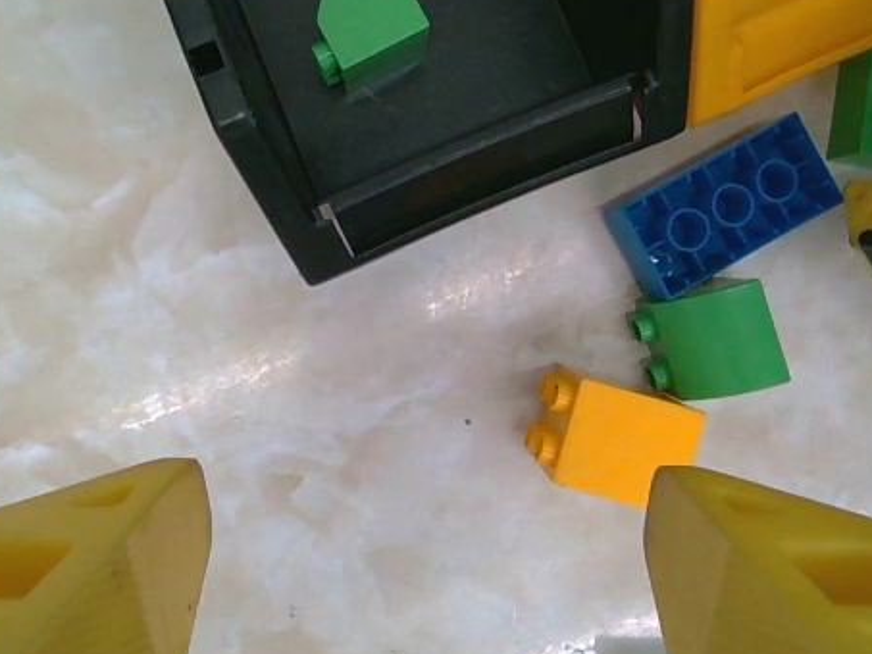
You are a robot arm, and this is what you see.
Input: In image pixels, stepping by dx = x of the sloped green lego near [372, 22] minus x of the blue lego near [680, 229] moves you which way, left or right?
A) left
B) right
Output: A) left
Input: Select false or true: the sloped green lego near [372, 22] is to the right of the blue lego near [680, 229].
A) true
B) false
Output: B) false
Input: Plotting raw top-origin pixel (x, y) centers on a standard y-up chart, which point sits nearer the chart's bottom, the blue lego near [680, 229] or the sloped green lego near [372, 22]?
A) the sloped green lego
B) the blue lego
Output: A) the sloped green lego
